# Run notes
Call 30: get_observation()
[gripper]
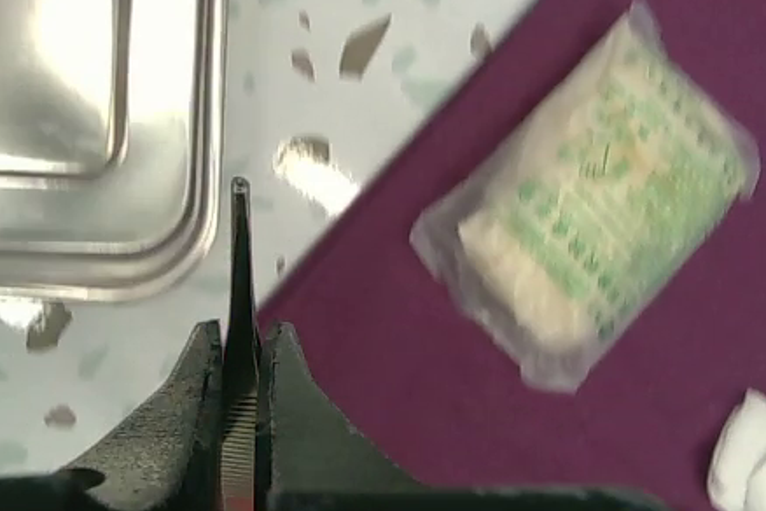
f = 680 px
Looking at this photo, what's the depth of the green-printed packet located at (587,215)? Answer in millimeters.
Maybe 238 mm.
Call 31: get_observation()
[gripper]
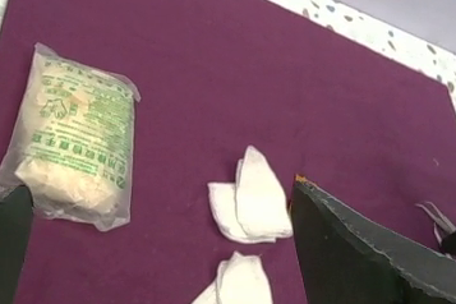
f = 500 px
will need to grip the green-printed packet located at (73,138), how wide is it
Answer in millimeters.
82 mm, roughly.
